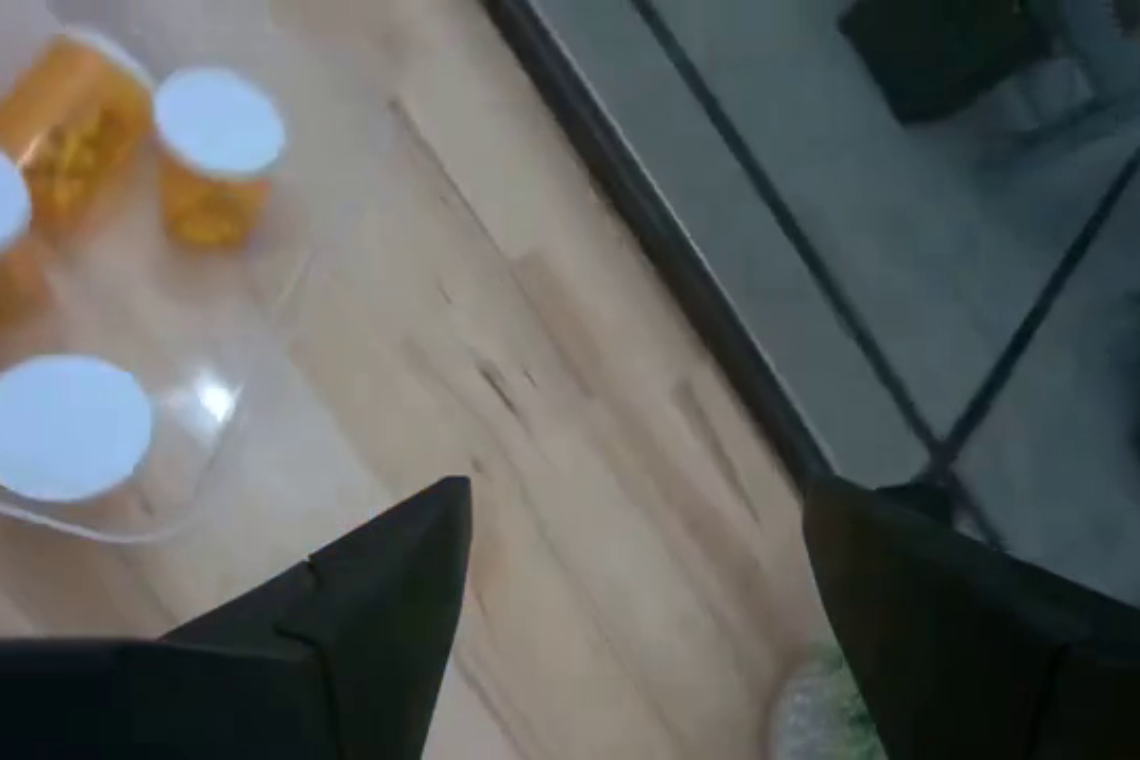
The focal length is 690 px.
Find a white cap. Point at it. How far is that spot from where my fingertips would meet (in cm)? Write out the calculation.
Where the fingertips would meet: at (641, 500), depth: about 10.9 cm
White cap: at (58, 429), depth: about 20.2 cm
Ahead = object depth - fingertip depth = 20.2 - 10.9 = 9.3 cm
Right of the fingertips: about -16.5 cm
Down from the fingertips: about -0.5 cm
Total distance = sqrt(ahead^2 + right^2 + down^2) = sqrt(9.3^2 + (-16.5)^2 + (-0.5)^2) = 18.9 cm
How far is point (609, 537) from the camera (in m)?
0.372
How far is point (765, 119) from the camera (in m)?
2.019
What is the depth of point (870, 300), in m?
2.031
